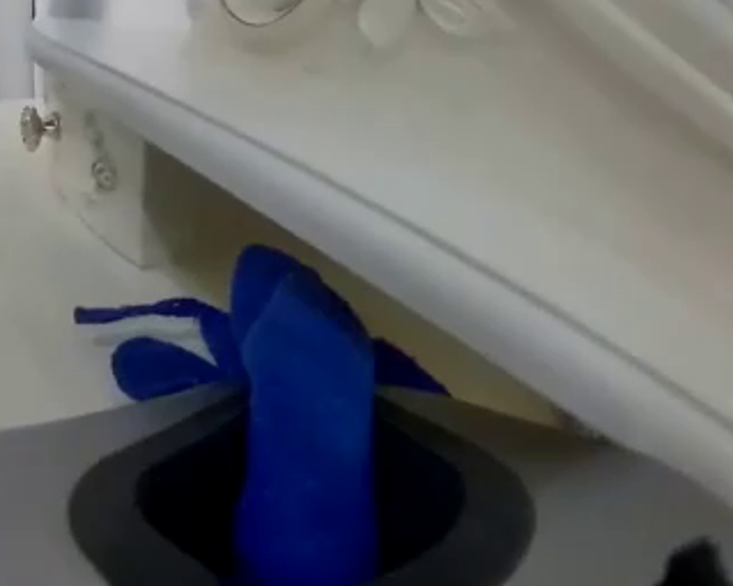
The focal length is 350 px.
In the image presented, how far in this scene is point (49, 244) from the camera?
0.127 m

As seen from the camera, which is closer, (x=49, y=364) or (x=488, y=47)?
(x=49, y=364)

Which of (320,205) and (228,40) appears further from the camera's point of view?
(228,40)

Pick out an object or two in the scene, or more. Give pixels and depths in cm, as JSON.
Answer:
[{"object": "blue cloth", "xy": [299, 430], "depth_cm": 8.9}]

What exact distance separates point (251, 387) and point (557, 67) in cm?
15.9

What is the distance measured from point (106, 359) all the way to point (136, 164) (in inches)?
2.95

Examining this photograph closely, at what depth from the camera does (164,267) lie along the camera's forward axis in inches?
5.78

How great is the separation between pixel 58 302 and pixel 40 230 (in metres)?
0.054

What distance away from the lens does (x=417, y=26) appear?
0.435 feet

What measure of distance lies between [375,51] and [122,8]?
0.418m

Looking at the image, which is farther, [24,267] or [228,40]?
[228,40]

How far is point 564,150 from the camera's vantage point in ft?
0.422

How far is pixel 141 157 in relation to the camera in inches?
4.03

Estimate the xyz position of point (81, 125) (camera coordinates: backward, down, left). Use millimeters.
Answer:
(-107, -68, 124)

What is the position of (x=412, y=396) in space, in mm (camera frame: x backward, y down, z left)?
(-104, 30, -13)

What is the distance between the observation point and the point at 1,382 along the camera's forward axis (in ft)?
0.271

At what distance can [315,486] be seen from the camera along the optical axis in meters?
0.085

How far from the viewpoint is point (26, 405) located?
84 mm
